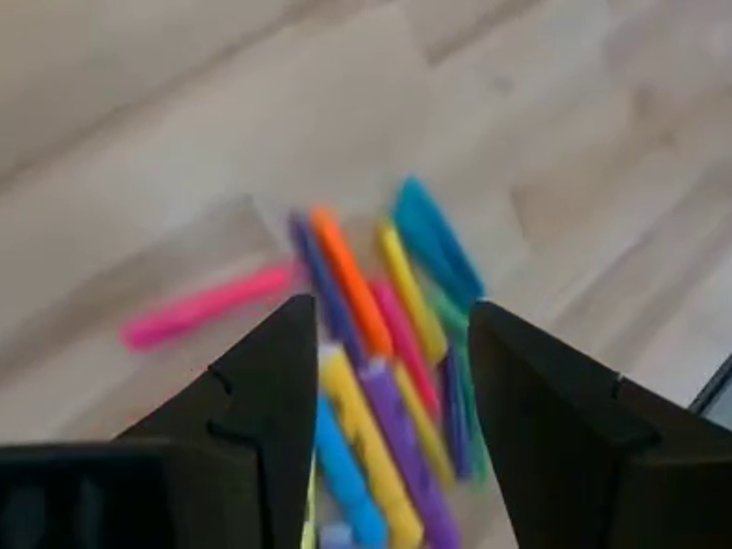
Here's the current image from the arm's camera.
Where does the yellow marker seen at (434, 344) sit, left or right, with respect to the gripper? Looks like right.
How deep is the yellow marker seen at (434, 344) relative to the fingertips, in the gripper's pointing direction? 7.4 inches from the fingertips.
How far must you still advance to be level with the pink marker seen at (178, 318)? About 5.4 inches along the axis.
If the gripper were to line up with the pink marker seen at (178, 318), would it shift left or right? Left for the pink marker seen at (178, 318).
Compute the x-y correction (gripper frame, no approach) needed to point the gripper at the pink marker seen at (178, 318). The gripper should go 3.3 inches to the left and 3.0 inches down.
